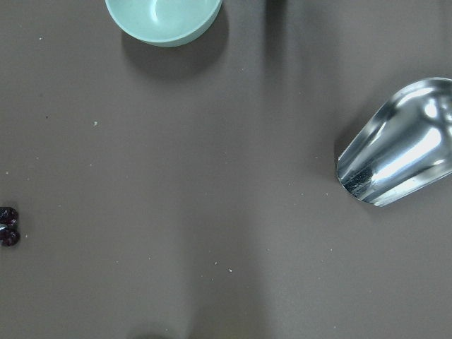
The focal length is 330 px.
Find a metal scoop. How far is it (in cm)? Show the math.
Position in the image: (402, 145)
Edges: (383, 104), (424, 187)
Apparent size = sqrt((424 - 383)**2 + (187 - 104)**2) = 93 px
Physical size ~ 9.5 cm
Distance from the camera = focal length * physical size / apparent size = 330 * 9.5 / 93 = 33.7 cm
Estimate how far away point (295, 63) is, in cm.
38.0
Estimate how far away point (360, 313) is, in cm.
36.2
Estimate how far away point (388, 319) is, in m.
0.358
